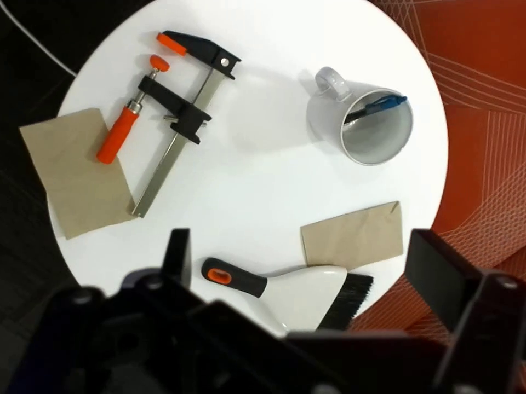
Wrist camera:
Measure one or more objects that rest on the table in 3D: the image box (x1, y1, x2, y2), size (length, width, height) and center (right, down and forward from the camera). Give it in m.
white mug: [307, 67, 413, 165]; [0.124, 0.088, 0.123]; [0.098, -0.103, 0.516] m

